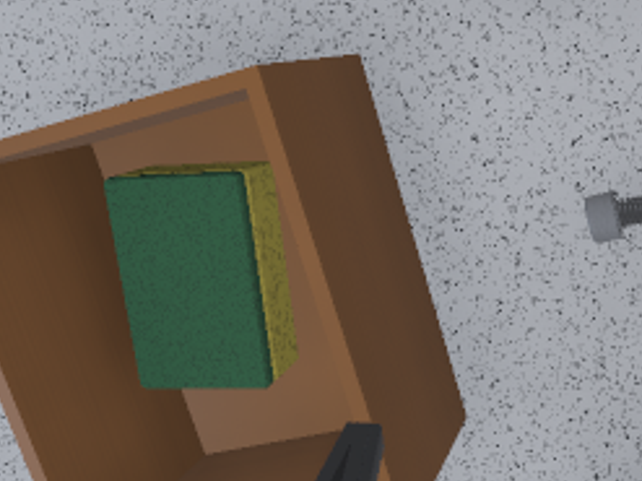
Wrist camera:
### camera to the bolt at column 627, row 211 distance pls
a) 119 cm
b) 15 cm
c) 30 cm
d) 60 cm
c)

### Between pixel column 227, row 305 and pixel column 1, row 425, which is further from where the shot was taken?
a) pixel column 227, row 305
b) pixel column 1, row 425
b)

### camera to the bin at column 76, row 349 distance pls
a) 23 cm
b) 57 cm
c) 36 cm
c)

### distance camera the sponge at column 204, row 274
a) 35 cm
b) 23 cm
a)

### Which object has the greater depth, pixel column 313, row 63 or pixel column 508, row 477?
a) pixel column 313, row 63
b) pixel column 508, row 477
b)

